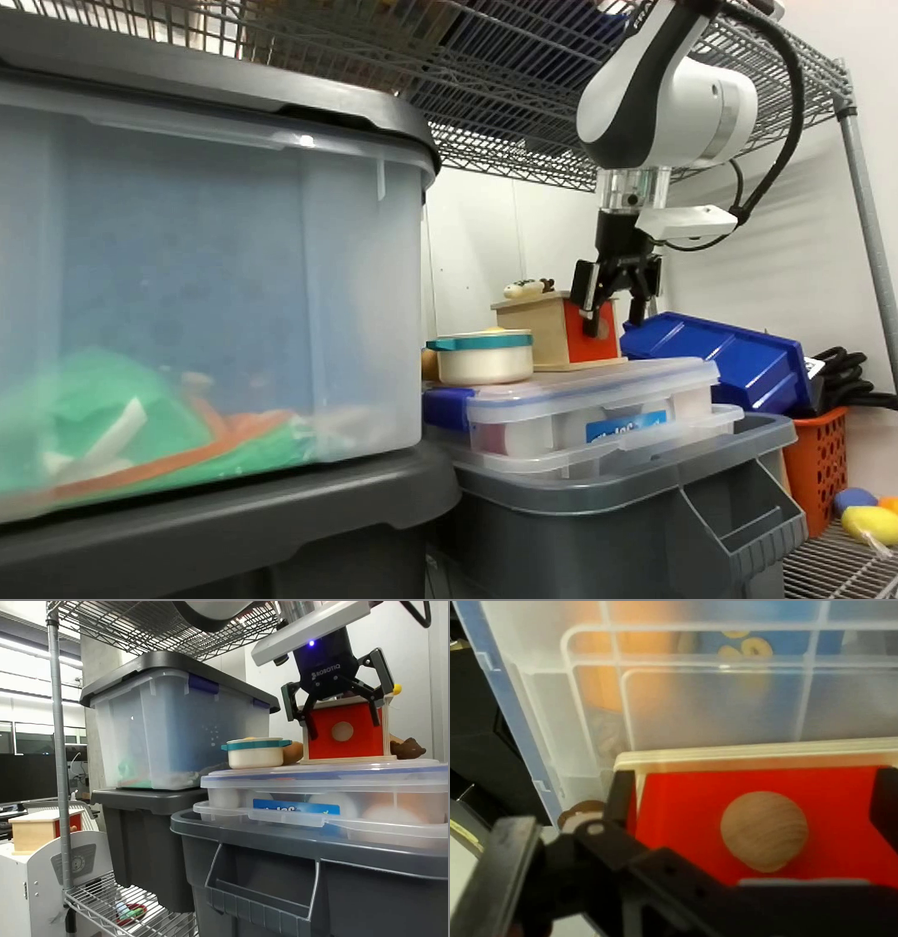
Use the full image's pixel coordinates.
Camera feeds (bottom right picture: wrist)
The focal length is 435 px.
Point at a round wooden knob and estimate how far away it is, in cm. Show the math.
Location: (763, 832)
Edges: (734, 799), (793, 858)
Apparent size = √((793 − 734)² + (858 − 799)²) = 83 px
Physical size ≈ 3.6 cm
Depth = focal length × physical size ÷ apparent size = 435 × 3.6 ÷ 83 = 18.9 cm
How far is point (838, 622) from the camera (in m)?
0.168
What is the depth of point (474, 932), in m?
0.078
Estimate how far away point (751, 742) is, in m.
0.220
